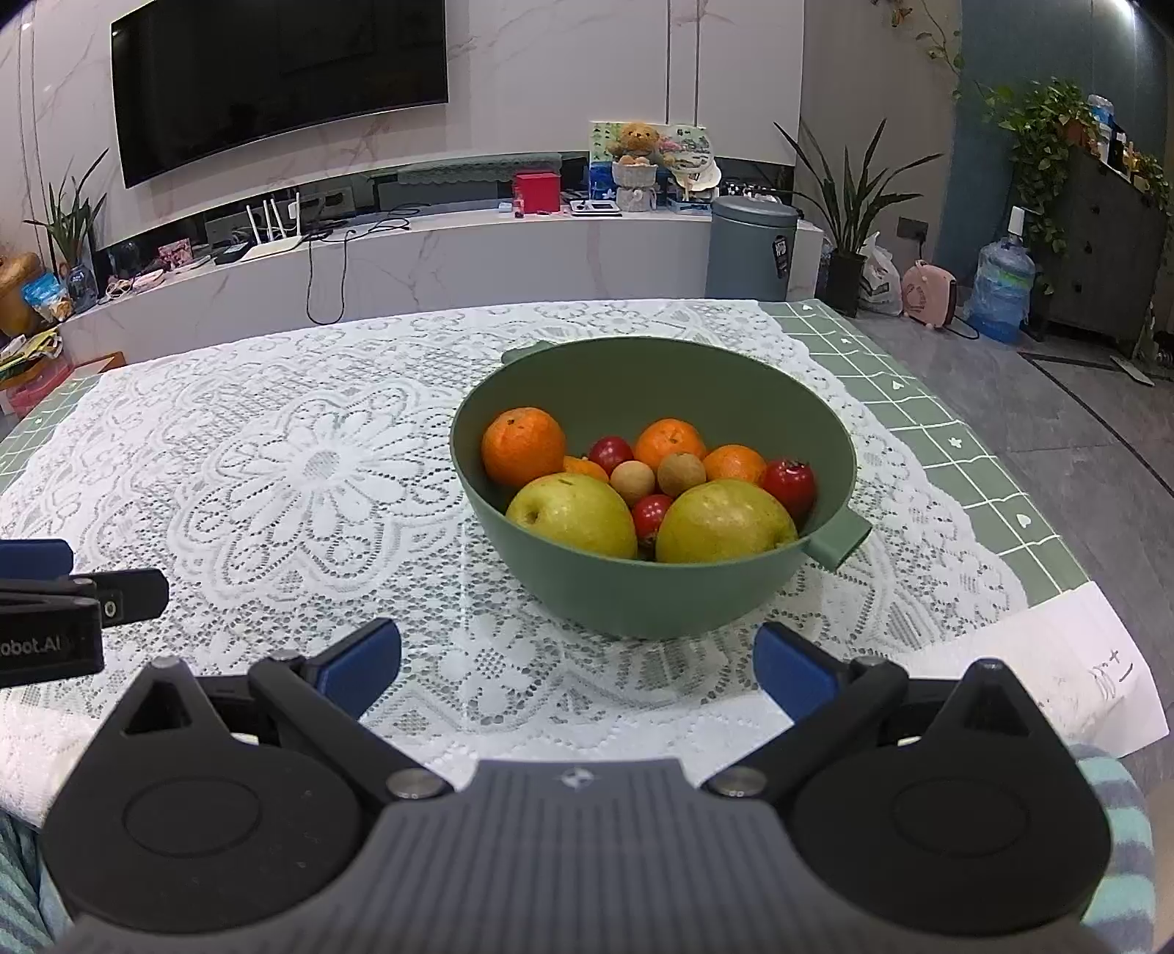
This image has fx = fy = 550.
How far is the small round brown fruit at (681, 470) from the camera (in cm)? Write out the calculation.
Physical size ~ 2.6 cm
Edge pixels: (659, 483), (700, 460)
Apparent size = sqrt((700 - 659)**2 + (483 - 460)**2) = 47 px
Distance = focal length * physical size / apparent size = 550 * 2.6 / 47 = 30.4 cm
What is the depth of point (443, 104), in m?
1.39
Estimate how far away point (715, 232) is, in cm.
142.2
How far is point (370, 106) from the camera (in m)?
1.29
